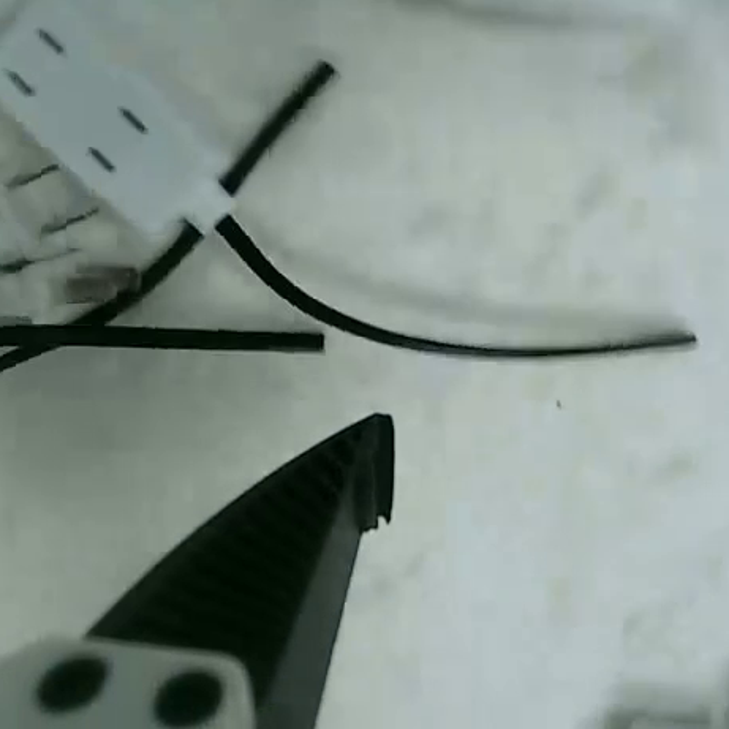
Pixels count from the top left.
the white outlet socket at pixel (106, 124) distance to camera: 18 centimeters
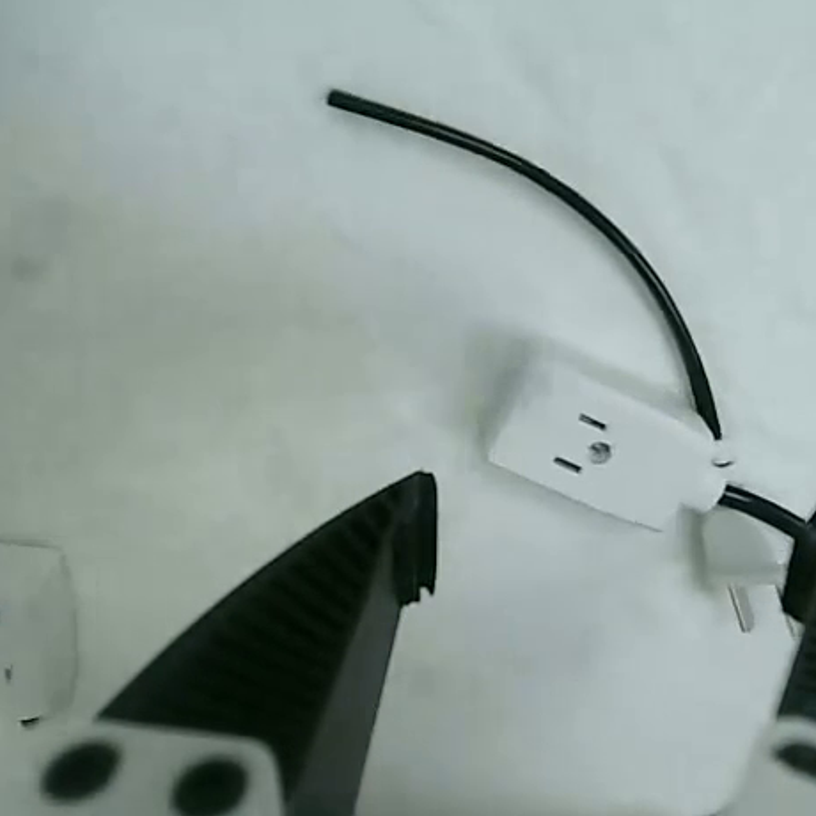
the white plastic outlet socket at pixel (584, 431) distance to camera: 19 centimeters
